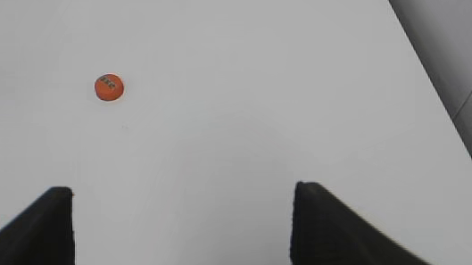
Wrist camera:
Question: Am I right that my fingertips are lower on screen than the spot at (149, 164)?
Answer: yes

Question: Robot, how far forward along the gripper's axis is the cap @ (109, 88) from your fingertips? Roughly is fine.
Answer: 34cm

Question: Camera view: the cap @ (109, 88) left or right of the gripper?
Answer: left

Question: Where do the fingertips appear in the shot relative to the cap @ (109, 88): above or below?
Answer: below

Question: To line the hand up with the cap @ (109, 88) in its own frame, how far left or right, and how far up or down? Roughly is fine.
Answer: left: 7cm, down: 8cm

